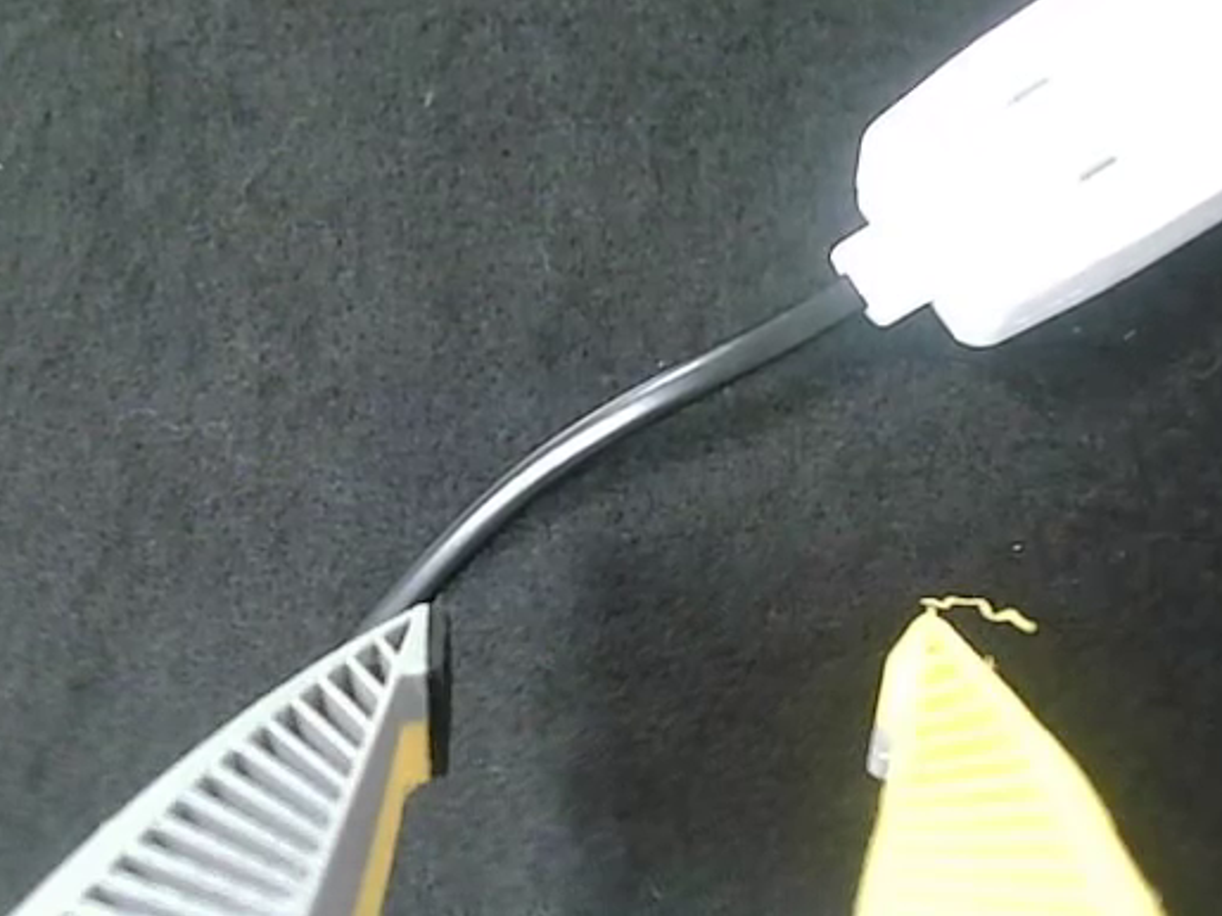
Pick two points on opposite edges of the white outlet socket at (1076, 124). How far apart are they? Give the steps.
Actual size ~ 3.1 cm
Opposite edges: (1008, 20), (1161, 255)
Size in pixels = sqrt((1161 - 1008)**2 + (255 - 20)**2) = 280 px
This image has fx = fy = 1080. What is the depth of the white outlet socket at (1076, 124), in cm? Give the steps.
Depth = focal length * actual size / size in pixels = 1080 * 3.1 / 280 = 12.0 cm
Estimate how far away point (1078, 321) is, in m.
0.13
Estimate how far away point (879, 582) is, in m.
0.14
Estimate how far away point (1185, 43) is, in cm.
11.4
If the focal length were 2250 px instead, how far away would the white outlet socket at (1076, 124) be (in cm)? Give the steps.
Depth = focal length * actual size / size in pixels = 2250 * 3.1 / 280 = 24.9 cm
